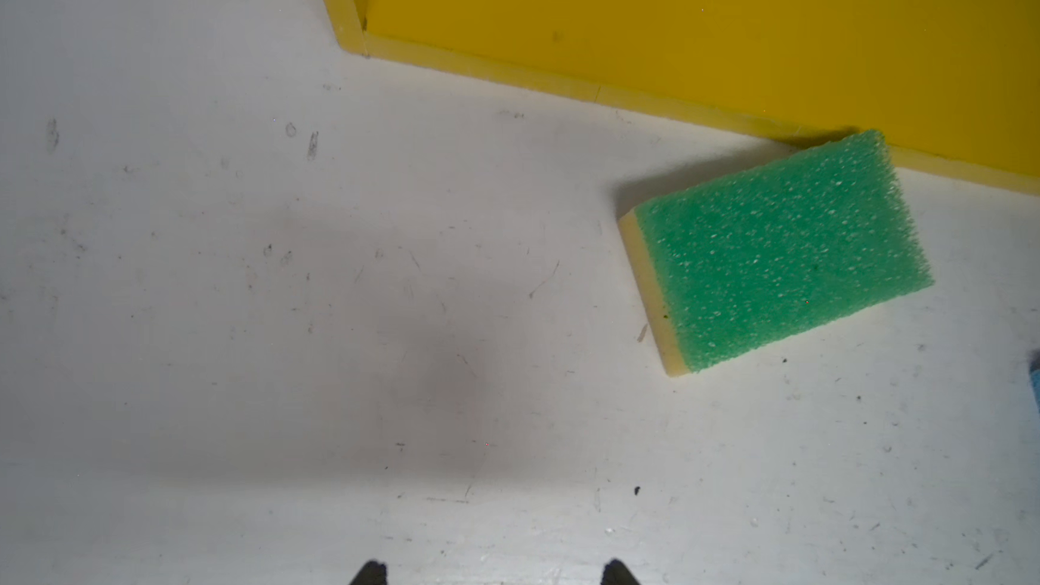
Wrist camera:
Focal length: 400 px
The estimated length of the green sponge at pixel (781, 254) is 12 cm.
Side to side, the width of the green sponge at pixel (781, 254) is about 7 cm.
